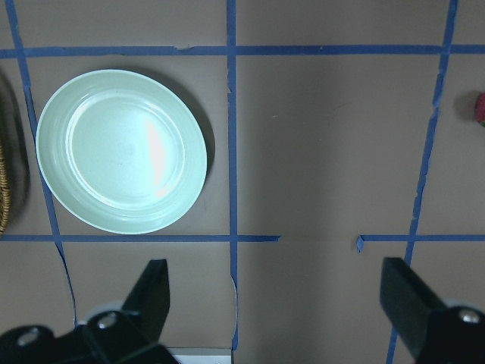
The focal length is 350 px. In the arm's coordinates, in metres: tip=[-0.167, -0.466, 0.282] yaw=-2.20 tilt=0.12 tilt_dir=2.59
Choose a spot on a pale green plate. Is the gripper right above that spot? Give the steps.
Pale green plate: pixel (122, 152)
Going straight down, the gripper lands at: (260, 138)
Gap right in the picture ~ -0.167 m
Gap up in the picture ~ -0.013 m
Picture right, in the arm's axes = (cos(yaw), sin(yaw)) = (cos(-2.20), sin(-2.20)) = (-0.589, -0.808)
Picture up, in the arm's axes = (-sin(yaw), cos(yaw)) = (0.808, -0.589)
Move = gap right * picture right + gap up * picture up = -0.167 * (-0.589, -0.808) + (-0.013) * (0.808, -0.589) = (0.088, 0.143) m
Goal = tip + move = (-0.167, -0.466) + (0.088, 0.143) = (-0.079, -0.323) m
Length of the move = sqrt(0.088**2 + 0.143**2) = 0.168 m
Lined up (within 0.02 m)? 0.168 >= 0.02, so no
